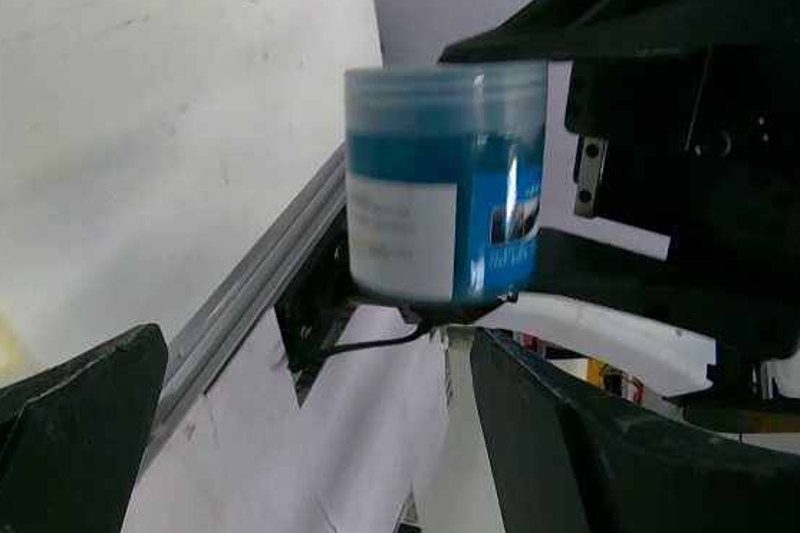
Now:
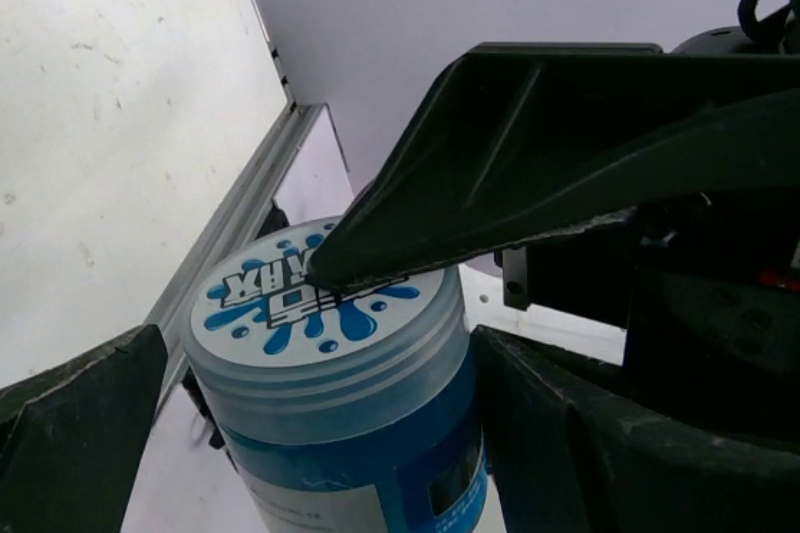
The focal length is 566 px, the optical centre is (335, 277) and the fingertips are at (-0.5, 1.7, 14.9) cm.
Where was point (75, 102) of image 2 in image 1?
[237, 44]
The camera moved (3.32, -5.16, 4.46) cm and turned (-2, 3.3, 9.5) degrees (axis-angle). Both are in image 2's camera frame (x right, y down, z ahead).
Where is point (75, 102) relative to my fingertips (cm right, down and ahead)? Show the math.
In image 1: (237, 44)
Lens distortion: small
Without the rotation = (237, 44) rotated by (2, -3.3, -9.5) degrees = (161, 40)
Parallax in x = 161 - 75 = 86 px
Pixels from centre = 161 - 335 = -174 px
Depth = (focal length * move right - pixels from centre * move ahead) / parallax = (566 * 3.32 - (-174) * 4.46) / 86 = (1879.12 - (-776.04)) / 86 = 2655.16 / 86 = 30.9 cm
Right of the camera = (x - centre x) * depth / focal length = (75 - 335) * 30.9 / 566 = -14.2 cm
Down from the camera = (y - centre y) * depth / focal length = (102 - 277) * 30.9 / 566 = -9.6 cm
From the fingertips = (right, down, depth) - fingertips = (-14.2, -9.6, 30.9) - (-0.5, 1.7, 14.9) = (-13.7, -11.3, 16.0) cm
Is that point where the fingertips would close? no
